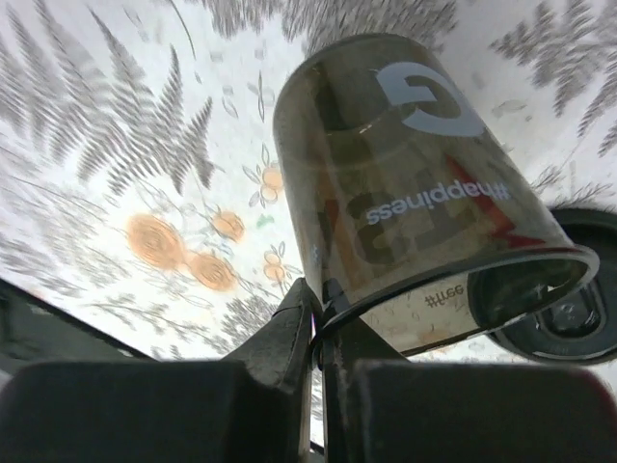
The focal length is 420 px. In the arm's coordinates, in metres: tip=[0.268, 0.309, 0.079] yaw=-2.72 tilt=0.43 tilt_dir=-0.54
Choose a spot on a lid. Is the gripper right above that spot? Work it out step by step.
Lid: at (601, 322)
Where the gripper would land: (357, 200)
Gap right in the picture ≈ 0.120 m
Gap up in the picture ≈ -0.041 m
Picture right, in the arm's axes = (cos(yaw), sin(yaw)) = (cos(-2.72), sin(-2.72)) = (-0.912, -0.409)
Picture up, in the arm's axes = (-sin(yaw), cos(yaw)) = (0.409, -0.912)
Move = gap right · picture right + gap up · picture up = 0.120 · (-0.912, -0.409) + (-0.041) · (0.409, -0.912) = (-0.126, -0.012) m
Target = tip + move = (0.268, 0.309) + (-0.126, -0.012) = (0.142, 0.297) m
Length of the move = √((-0.126)² + (-0.012)²) = 0.127 m
Lined up (within 0.02 m)? 0.127 ≥ 0.02, so no
